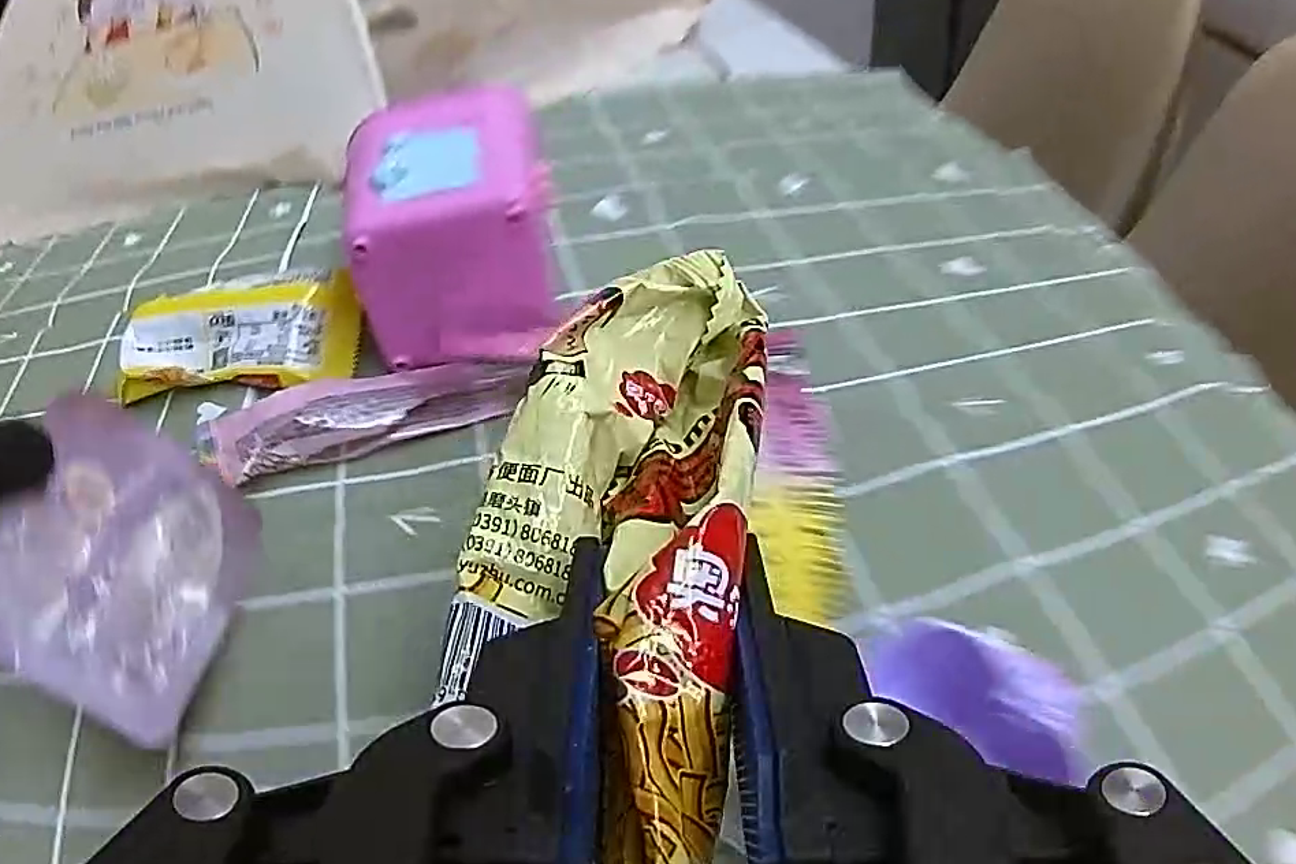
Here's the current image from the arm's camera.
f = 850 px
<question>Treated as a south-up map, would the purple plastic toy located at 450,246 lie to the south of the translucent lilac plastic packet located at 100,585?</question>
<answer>yes</answer>
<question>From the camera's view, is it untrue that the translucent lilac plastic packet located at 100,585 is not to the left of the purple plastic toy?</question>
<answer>yes</answer>
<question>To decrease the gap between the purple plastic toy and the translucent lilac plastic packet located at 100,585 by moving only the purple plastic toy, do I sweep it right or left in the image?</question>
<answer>left</answer>
